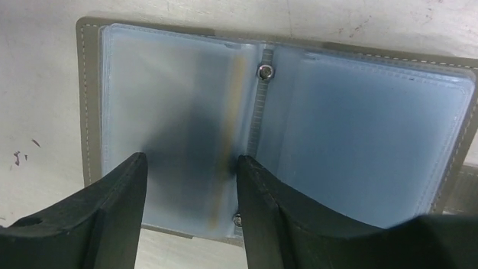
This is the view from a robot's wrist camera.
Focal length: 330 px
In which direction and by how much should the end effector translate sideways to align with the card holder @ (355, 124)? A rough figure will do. It's 6 cm right.
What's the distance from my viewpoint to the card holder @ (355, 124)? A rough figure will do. 13 cm from the camera.
